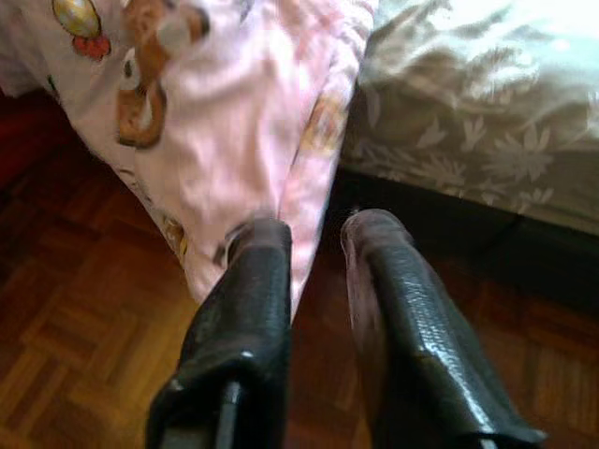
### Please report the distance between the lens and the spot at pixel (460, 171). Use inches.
20.6 inches.

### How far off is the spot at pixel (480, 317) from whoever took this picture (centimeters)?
80.8 centimeters.

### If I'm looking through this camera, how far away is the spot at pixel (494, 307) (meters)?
0.816 meters.

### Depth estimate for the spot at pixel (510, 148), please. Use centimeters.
47.5 centimeters.

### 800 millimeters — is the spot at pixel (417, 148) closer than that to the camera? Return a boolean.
True

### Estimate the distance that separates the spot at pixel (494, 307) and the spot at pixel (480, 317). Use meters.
0.041 meters.

